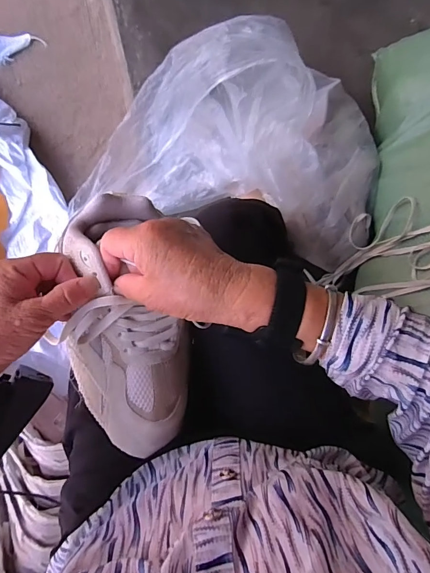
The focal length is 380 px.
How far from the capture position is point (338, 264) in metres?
0.737

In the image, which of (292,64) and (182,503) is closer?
(182,503)

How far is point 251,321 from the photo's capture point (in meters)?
0.264

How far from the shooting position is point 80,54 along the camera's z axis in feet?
2.850

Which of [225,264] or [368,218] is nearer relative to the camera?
[225,264]

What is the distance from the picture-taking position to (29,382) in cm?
30.0

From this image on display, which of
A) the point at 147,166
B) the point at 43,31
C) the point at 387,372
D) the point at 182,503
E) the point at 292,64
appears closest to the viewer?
the point at 387,372

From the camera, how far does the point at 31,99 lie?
83.5 cm

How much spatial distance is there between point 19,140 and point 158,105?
293 mm

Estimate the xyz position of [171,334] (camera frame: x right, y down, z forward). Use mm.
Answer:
(-41, 45, 352)

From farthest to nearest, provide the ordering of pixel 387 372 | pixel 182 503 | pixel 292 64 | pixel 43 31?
pixel 43 31 > pixel 292 64 > pixel 182 503 > pixel 387 372

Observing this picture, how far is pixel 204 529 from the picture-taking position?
23.0cm

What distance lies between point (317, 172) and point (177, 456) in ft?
1.650

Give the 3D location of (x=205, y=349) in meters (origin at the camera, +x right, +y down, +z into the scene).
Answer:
(-0.010, 0.070, 0.414)

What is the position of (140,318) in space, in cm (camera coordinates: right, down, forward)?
(-6.6, 2.9, 33.5)

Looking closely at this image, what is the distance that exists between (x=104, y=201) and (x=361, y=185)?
0.496m

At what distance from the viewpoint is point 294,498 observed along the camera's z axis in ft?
0.815

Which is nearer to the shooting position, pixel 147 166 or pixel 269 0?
pixel 147 166

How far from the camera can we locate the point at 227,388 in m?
0.408

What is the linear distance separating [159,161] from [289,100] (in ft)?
0.949

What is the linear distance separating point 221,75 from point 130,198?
13.14 inches

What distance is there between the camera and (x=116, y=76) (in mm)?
868

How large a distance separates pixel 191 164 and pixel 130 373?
1.756ft
